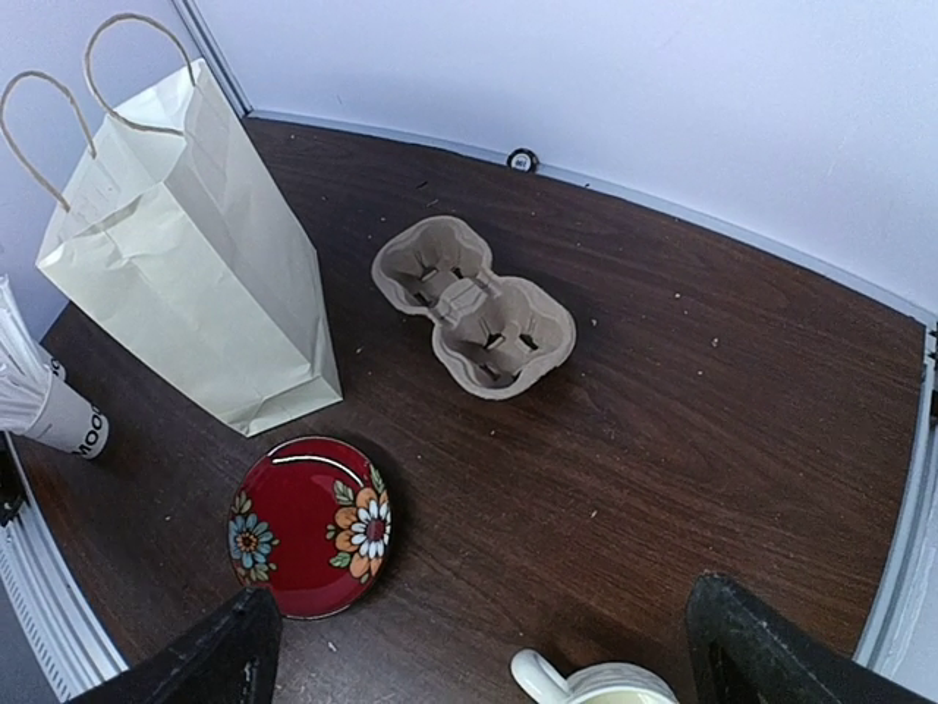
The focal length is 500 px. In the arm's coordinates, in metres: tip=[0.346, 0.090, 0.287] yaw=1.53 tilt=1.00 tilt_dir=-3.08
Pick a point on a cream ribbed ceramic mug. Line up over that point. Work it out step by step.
Cream ribbed ceramic mug: at (601, 684)
Where the gripper would land: (547, 627)
Offset right in the picture ≈ 0.034 m
Offset up in the picture ≈ -0.038 m
Picture right, in the arm's axes = (cos(yaw), sin(yaw)) = (cos(1.53), sin(1.53)) = (0.041, 0.999)
Picture up, in the arm's axes = (-sin(yaw), cos(yaw)) = (-0.999, 0.041)
Move = offset right × picture right + offset up × picture up = 0.034 × (0.041, 0.999) + (-0.038) × (-0.999, 0.041) = (0.039, 0.032) m
Goal = tip + move = (0.346, 0.090) + (0.039, 0.032) = (0.385, 0.122) m
Length of the move = √(0.039² + 0.032²) = 0.050 m
Lined up before moving (within 0.02 m)? 0.050 ≥ 0.02, so no
